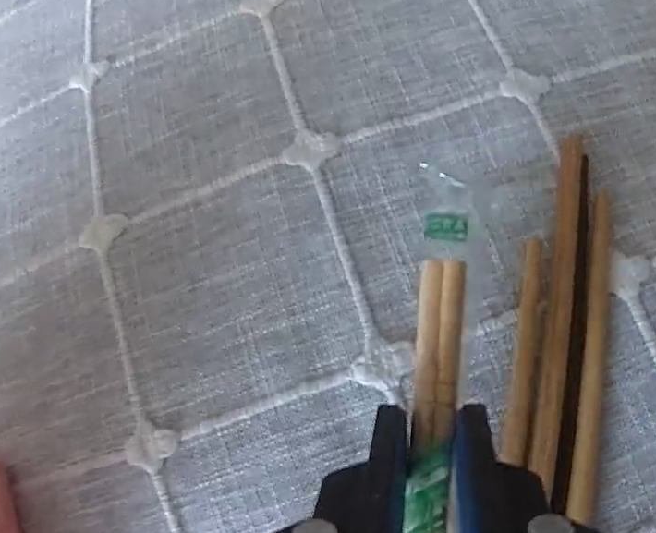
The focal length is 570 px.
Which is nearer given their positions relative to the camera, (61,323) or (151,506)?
(151,506)

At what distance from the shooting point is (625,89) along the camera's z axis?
0.536ft

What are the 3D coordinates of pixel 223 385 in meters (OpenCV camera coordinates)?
(-0.030, 0.033, 0.156)

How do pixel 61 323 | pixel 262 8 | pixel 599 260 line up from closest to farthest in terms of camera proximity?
pixel 599 260 → pixel 61 323 → pixel 262 8

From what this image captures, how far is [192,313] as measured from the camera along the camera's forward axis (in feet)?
0.537

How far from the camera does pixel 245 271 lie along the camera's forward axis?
0.542ft

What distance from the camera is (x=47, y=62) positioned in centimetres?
20.9

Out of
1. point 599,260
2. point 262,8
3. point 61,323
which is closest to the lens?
point 599,260

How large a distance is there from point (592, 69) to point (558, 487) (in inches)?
5.26

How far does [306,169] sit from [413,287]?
0.049 m

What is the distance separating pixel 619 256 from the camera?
0.147 metres

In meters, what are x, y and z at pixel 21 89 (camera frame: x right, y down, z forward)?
(-0.132, -0.073, 0.207)

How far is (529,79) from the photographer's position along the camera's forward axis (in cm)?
17.0

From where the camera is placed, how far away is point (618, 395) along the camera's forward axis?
13.5 cm

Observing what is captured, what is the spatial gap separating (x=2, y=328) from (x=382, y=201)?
0.136 metres

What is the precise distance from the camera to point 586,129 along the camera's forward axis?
162mm

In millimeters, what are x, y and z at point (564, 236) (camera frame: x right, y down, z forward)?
(64, -9, 146)

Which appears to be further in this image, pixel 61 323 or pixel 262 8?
pixel 262 8

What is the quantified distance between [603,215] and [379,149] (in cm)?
7.0

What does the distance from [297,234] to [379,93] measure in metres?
0.054

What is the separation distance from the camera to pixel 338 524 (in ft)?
0.279

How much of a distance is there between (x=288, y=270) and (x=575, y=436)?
0.091 metres

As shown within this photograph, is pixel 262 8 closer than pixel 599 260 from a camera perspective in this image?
No
